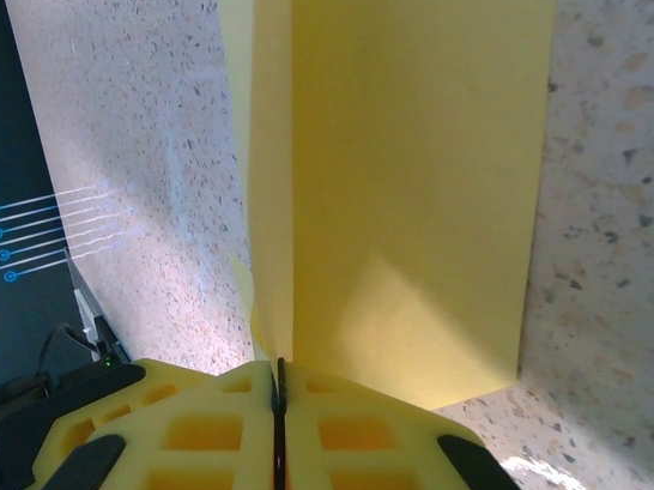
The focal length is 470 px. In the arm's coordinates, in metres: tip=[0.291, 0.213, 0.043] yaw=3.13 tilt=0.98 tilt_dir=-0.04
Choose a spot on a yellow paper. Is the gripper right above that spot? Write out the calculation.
Yellow paper: pixel (410, 37)
Spot straight below the gripper: (396, 324)
Error right in the picture ≈ -0.006 m (as if seen from straight overhead; perspective puts the point's pixel right of the landing spot)
Error up in the picture ≈ 0.063 m
Picture right, in the arm's axes = (cos(yaw), sin(yaw)) = (cos(3.13), sin(3.13)) = (-1.000, 0.012)
Picture up, in the arm's axes = (-sin(yaw), cos(yaw)) = (-0.012, -1.000)
Move = error right × picture right + error up × picture up = -0.006 × (-1.000, 0.012) + 0.063 × (-0.012, -1.000) = (0.005, -0.063) m
New position = tip + move = (0.291, 0.213) + (0.005, -0.063) = (0.296, 0.150) m
Length of the move = √(0.005² + (-0.063)²) = 0.063 m
Lined up (within 0.02 m)? 0.063 ≥ 0.02, so no
